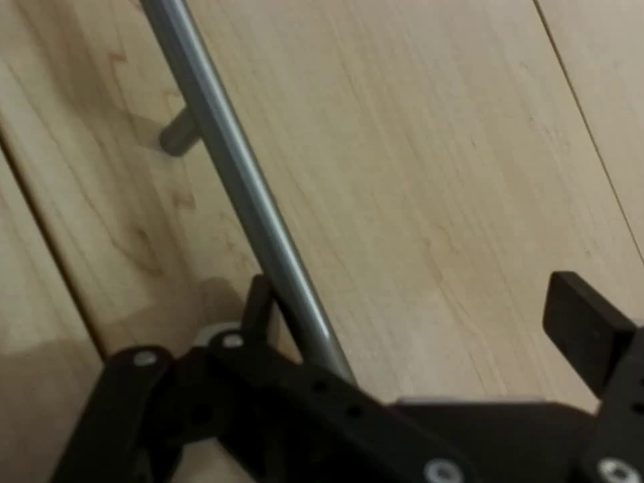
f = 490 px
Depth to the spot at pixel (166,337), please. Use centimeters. 13.1
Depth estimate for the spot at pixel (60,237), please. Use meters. 0.121
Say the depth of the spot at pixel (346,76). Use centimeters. 20.6
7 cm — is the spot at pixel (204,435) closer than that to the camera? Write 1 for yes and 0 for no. 0
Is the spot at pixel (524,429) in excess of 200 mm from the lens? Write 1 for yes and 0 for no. 0
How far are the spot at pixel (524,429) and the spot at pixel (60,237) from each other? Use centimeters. 11.1
